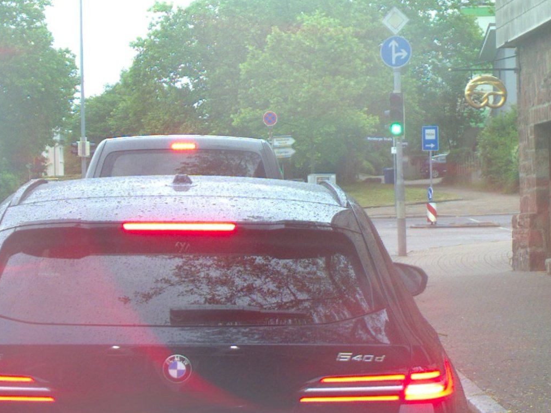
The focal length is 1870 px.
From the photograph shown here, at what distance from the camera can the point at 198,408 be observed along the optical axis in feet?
17.3

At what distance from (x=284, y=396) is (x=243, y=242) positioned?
516 mm

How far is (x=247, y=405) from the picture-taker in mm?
5295

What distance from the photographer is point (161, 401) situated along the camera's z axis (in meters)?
5.31

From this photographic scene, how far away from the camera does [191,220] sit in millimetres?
5322

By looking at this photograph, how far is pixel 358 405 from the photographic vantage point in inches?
214

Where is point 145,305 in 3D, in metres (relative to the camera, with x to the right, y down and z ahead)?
(-0.37, 0.28, 5.29)

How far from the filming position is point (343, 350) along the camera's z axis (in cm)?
532

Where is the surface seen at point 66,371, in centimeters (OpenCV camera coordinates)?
(-60, 47, 538)

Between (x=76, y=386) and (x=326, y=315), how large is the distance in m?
0.74

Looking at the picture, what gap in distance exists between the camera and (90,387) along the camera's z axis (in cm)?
532

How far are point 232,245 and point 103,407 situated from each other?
599mm

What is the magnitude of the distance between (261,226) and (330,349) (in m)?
0.42

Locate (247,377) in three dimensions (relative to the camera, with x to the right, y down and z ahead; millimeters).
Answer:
(-79, 481, 5288)

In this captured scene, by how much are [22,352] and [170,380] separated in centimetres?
44

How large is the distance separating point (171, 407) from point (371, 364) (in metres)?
0.59

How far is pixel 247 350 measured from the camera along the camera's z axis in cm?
529

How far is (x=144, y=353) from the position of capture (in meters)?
5.31
